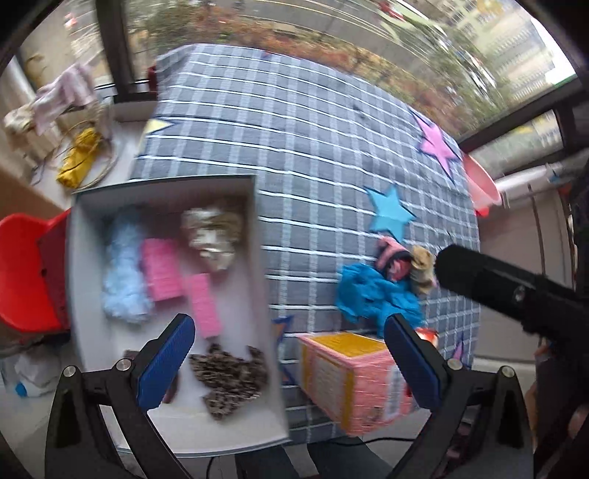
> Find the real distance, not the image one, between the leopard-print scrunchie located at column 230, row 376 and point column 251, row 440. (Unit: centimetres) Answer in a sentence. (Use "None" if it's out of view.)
My estimate is 8.5 centimeters.
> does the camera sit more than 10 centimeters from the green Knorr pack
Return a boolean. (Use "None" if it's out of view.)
None
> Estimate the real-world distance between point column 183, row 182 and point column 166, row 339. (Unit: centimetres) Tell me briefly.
Best guess: 16.2 centimeters.
